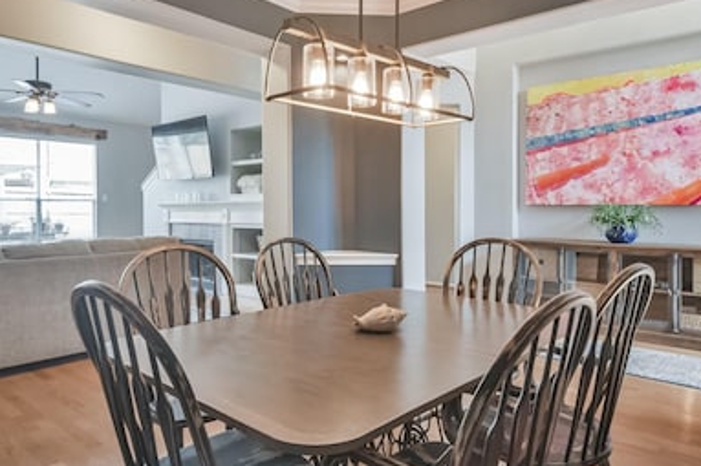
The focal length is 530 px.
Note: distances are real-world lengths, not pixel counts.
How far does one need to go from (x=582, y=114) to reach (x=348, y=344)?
13.3 feet

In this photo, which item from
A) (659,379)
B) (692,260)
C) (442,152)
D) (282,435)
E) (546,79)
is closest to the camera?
(282,435)

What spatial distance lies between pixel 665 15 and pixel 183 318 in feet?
14.6

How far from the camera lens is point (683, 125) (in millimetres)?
4300

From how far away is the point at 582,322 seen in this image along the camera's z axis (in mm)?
1138

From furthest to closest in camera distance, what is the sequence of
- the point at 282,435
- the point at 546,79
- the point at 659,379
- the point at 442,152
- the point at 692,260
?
the point at 442,152
the point at 546,79
the point at 692,260
the point at 659,379
the point at 282,435

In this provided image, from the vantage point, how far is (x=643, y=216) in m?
4.52

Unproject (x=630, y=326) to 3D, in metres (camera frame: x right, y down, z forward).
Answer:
(0.81, 0.27, 1.55)

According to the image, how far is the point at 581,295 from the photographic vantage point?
1.11 meters

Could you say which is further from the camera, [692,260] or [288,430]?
[692,260]

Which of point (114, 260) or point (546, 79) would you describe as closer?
point (114, 260)

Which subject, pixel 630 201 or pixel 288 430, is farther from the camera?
pixel 630 201

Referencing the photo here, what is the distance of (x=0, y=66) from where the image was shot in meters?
6.59

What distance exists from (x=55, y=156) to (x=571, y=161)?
8228mm

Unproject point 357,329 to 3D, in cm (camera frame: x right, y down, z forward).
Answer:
(2, 33, 182)

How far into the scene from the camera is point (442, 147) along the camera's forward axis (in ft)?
23.6

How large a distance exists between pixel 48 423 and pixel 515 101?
462 centimetres

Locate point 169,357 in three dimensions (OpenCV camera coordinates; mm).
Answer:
(-371, 253, 1092)

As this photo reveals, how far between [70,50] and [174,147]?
12.2 feet

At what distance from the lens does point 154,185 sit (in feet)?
28.7

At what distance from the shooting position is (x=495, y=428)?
41.0 inches

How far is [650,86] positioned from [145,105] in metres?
7.29

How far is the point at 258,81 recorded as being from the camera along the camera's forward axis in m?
5.62
